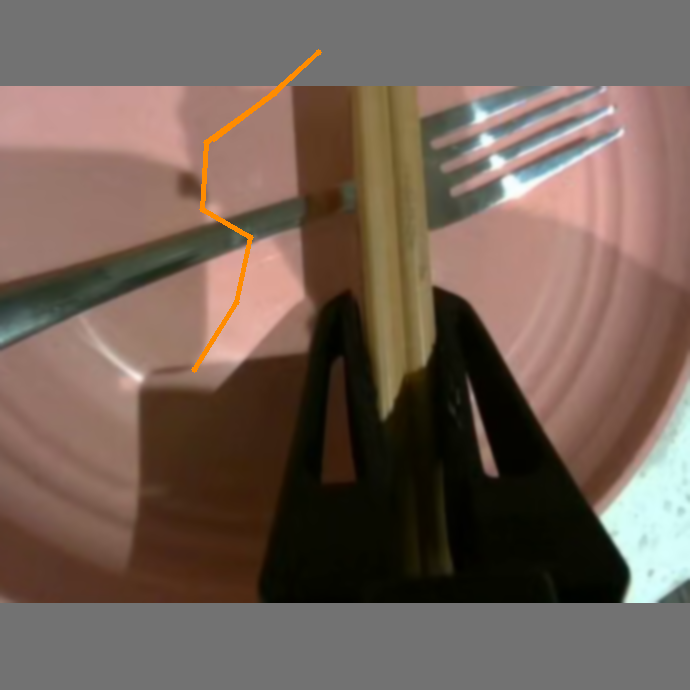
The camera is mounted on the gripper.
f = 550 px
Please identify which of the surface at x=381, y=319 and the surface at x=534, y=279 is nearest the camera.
the surface at x=381, y=319
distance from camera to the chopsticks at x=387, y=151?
0.110m
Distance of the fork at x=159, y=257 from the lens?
0.118m
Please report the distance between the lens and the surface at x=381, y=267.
0.109m
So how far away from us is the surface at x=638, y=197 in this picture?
0.138m
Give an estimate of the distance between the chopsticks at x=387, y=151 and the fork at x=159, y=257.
0.053m
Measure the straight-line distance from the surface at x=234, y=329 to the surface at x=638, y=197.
0.107m
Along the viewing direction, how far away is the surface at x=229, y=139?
0.127m
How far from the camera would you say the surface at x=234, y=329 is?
0.129m
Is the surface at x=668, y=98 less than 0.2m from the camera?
yes
